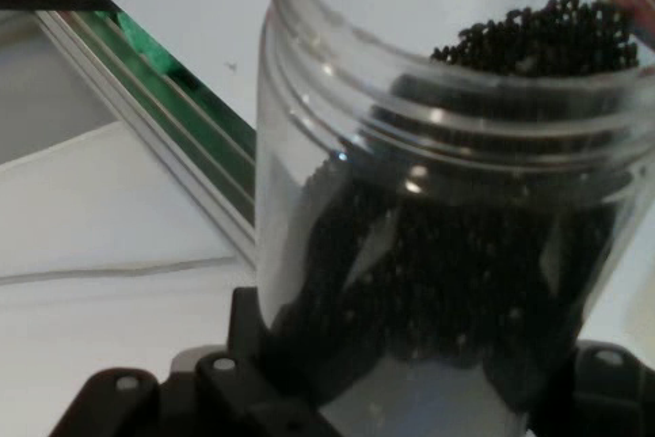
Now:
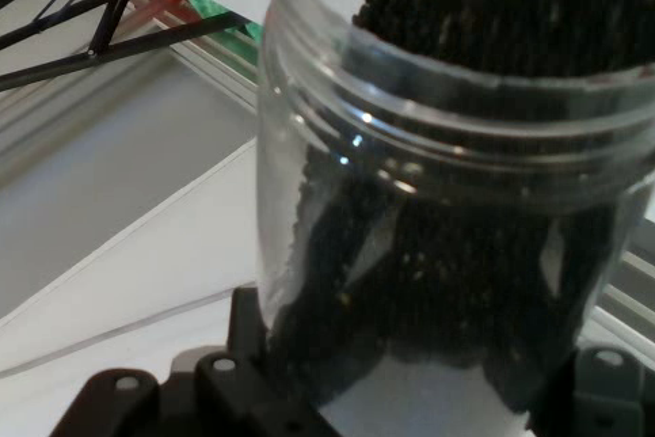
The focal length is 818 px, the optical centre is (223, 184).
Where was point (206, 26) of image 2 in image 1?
[77, 2]
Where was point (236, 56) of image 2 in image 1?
[102, 42]
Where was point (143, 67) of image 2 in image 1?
[2, 26]
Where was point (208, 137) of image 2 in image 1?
[52, 116]
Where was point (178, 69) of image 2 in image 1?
[39, 39]
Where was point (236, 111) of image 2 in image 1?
[88, 97]
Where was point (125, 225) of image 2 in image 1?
out of view
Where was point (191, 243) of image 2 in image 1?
[7, 220]
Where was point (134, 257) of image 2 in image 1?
out of view
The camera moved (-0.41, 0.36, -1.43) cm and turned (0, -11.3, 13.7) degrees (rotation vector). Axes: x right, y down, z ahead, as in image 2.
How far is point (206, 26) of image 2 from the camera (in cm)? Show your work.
In image 1: (77, 2)
Lens distortion: small
Corrected for the turn = (77, 2) rotated by (0, 11.3, -13.7) degrees = (200, 26)
Disparity in x = 200 − 206 = -6 px, too small to triangulate
Depth by eye ≈ 81.9 cm
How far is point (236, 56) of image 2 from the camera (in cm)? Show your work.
In image 1: (102, 42)
Lens distortion: small
Corrected for the turn = (102, 42) rotated by (0, 11.3, -13.7) degrees = (233, 57)
Disparity in x = 233 − 236 = -3 px, too small to triangulate
Depth by eye ≈ 97.1 cm
